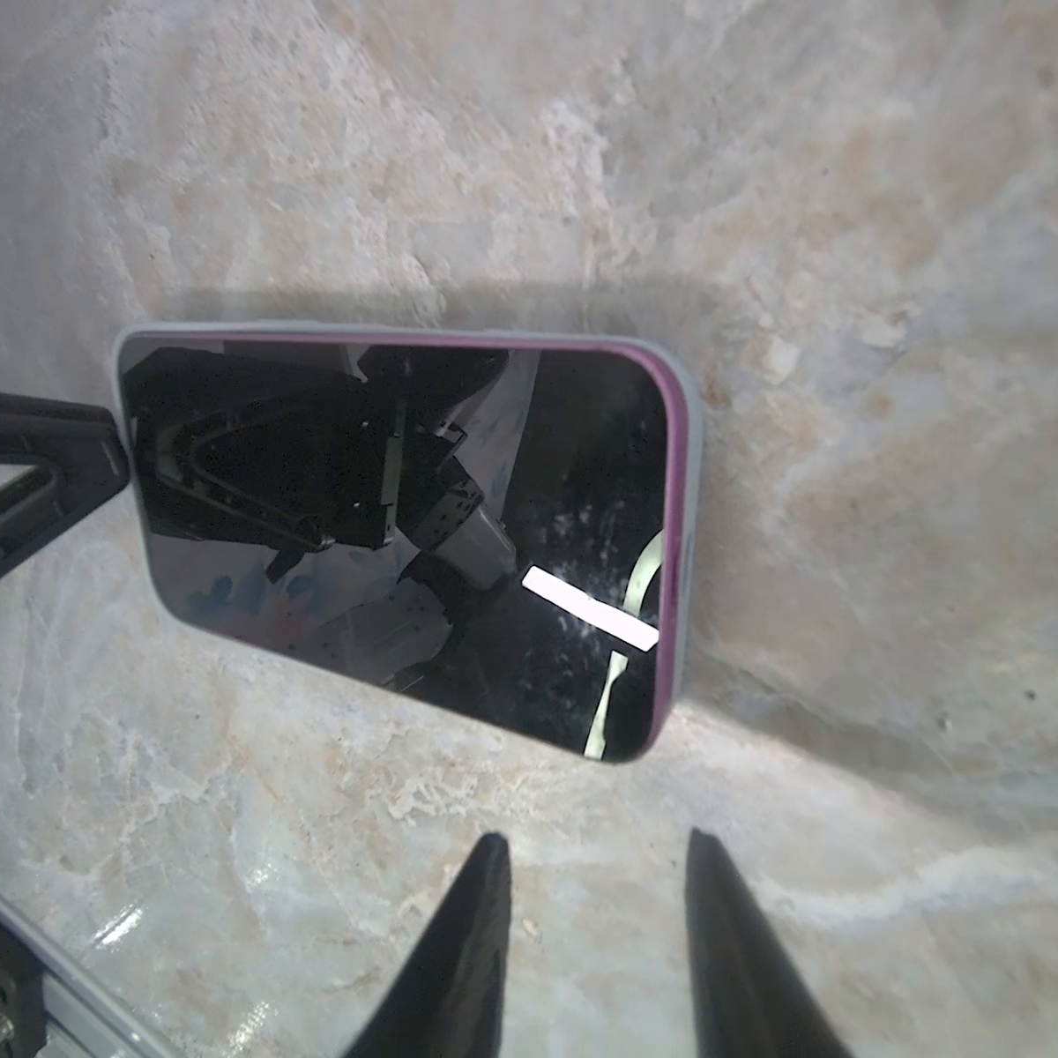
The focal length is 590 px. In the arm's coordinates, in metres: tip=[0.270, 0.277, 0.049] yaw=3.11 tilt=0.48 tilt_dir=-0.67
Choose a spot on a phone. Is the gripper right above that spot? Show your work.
Phone: at (415, 501)
Spot straight below the gripper: (655, 751)
Gap right in the picture ≈ -0.041 m
Gap up in the picture ≈ 0.052 m
Picture right, in the arm's axes = (cos(yaw), sin(yaw)) = (cos(3.11), sin(3.11)) = (-1.000, 0.032)
Picture up, in the arm's axes = (-sin(yaw), cos(yaw)) = (-0.032, -1.000)
Move = gap right * picture right + gap up * picture up = -0.041 * (-1.000, 0.032) + 0.052 * (-0.032, -1.000) = (0.039, -0.053) m
Target = tip + move = (0.270, 0.277) + (0.039, -0.053) = (0.309, 0.224) m
Length of the move = sqrt(0.039^2 + (-0.053)^2) = 0.066 m
Lined up (within 0.02 m)? 0.066 >= 0.02, so no
